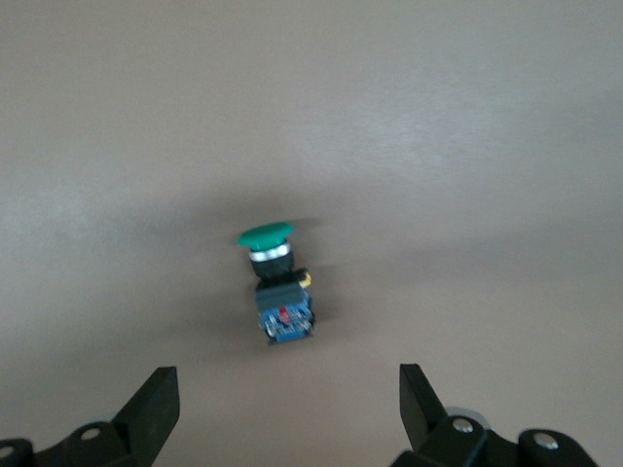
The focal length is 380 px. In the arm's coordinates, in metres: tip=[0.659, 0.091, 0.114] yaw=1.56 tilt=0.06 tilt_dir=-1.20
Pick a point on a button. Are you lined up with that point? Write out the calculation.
Button: pixel (279, 283)
Where the gripper would land: (305, 301)
Gap right in the picture ~ -0.017 m
Gap up in the picture ~ 0.012 m
Picture right, in the arm's axes = (cos(yaw), sin(yaw)) = (cos(1.56), sin(1.56)) = (0.011, 1.000)
Picture up, in the arm's axes = (-sin(yaw), cos(yaw)) = (-1.000, 0.011)
Move = gap right * picture right + gap up * picture up = -0.017 * (0.011, 1.000) + 0.012 * (-1.000, 0.011) = (-0.012, -0.017) m
New position = tip + move = (0.659, 0.091) + (-0.012, -0.017) = (0.647, 0.074) m
Length of the move = sqrt((-0.012)**2 + (-0.017)**2) = 0.021 m
Lined up (within 0.02 m)? 0.021 >= 0.02, so no
